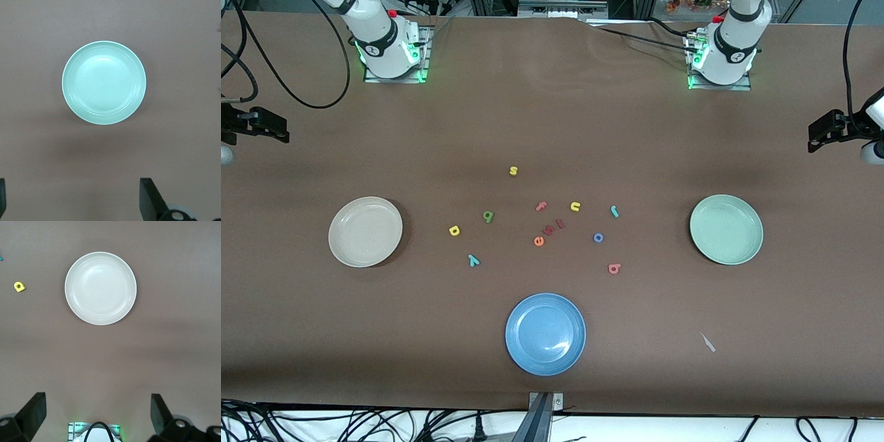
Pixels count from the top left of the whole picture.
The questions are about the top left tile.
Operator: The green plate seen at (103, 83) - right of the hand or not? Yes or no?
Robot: Yes
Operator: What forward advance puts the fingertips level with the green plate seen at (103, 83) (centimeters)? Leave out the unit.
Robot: 39.5
